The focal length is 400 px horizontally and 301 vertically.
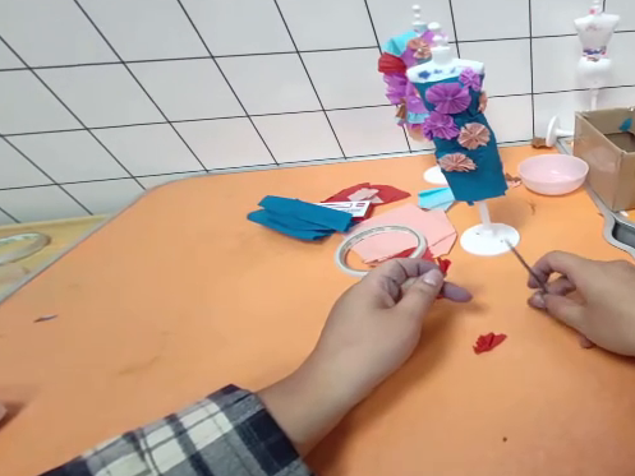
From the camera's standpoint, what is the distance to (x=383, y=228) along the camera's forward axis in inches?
18.23

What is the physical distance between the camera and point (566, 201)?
405 millimetres

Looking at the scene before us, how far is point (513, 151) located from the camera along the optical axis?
0.55 metres

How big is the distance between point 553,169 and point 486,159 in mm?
195

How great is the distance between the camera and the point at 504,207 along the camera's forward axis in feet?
1.43

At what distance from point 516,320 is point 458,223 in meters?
0.17

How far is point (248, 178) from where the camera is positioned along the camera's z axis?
2.268 feet

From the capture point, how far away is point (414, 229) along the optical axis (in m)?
0.44

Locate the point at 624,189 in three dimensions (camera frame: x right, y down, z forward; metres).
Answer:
(0.295, -0.061, 0.331)

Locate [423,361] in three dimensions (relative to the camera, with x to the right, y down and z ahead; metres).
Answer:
(0.074, 0.124, 0.313)

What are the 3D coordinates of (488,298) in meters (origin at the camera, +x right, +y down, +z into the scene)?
(0.139, 0.075, 0.341)

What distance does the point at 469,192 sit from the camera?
332 millimetres

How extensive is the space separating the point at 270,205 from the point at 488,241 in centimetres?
24.5

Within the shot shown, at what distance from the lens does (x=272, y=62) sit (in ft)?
1.85

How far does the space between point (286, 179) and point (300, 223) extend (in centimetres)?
18.7

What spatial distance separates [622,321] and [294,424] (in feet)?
0.64

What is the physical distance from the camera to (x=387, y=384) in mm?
314
